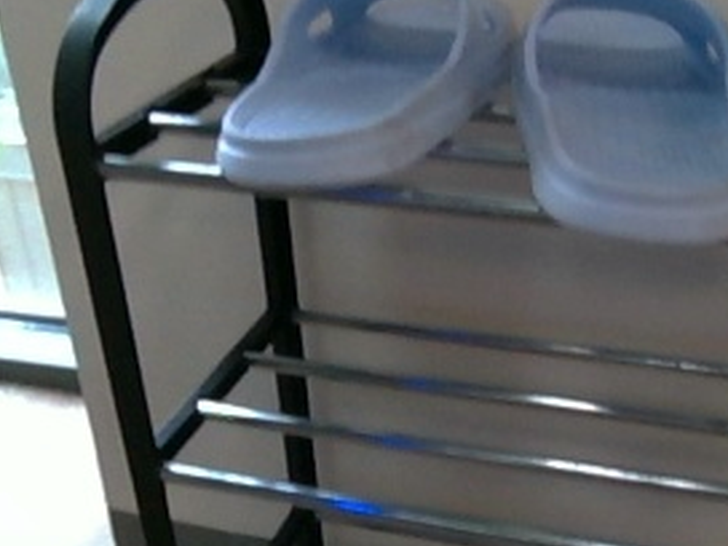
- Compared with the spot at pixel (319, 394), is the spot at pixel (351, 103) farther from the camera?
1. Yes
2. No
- 2
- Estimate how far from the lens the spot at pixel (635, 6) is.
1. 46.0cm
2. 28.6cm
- 1
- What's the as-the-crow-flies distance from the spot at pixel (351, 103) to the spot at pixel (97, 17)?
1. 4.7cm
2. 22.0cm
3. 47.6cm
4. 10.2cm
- 4
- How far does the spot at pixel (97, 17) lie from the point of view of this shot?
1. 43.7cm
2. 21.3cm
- 1
